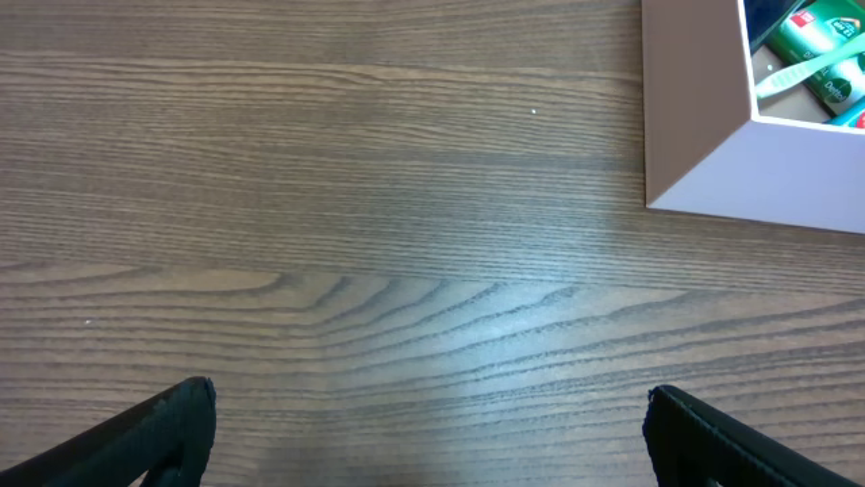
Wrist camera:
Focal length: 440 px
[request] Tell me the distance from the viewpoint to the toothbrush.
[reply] roughly 29.7 cm
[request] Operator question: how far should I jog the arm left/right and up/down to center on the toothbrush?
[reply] right by 25.1 cm; up by 4.7 cm
